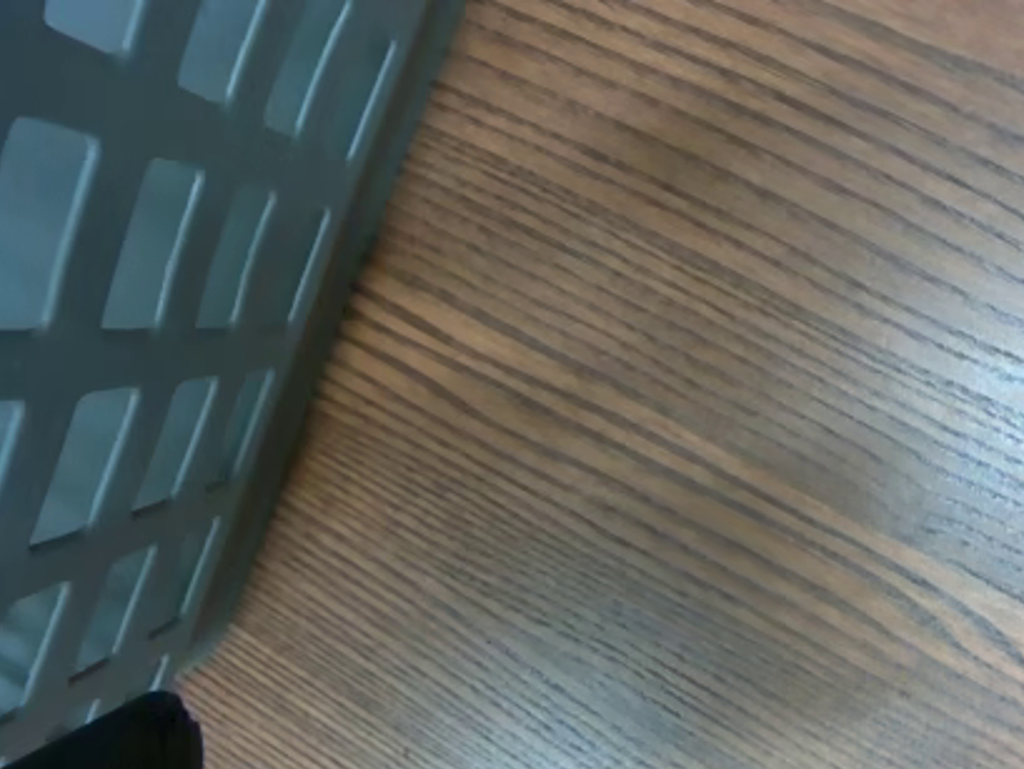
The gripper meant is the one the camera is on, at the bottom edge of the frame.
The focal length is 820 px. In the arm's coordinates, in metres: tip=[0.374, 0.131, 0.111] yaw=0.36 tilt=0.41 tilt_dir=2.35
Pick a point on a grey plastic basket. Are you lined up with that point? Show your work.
Grey plastic basket: pixel (111, 161)
Going straight down, the gripper lands at: (706, 548)
Gap right in the picture: about -0.071 m
Gap up in the picture: about 0.072 m
Picture right, in the arm's axes = (cos(yaw), sin(yaw)) = (cos(0.36), sin(0.36)) = (0.936, 0.352)
Picture up, in the arm's axes = (-sin(yaw), cos(yaw)) = (-0.352, 0.936)
Move = gap right * picture right + gap up * picture up = -0.071 * (0.936, 0.352) + 0.072 * (-0.352, 0.936) = (-0.092, 0.042) m
Target = tip + move = (0.374, 0.131) + (-0.092, 0.042) = (0.282, 0.173) m
Length of the move = sqrt((-0.092)^2 + 0.042^2) = 0.101 m
Lined up (within 0.02 m)? 0.101 >= 0.02, so no
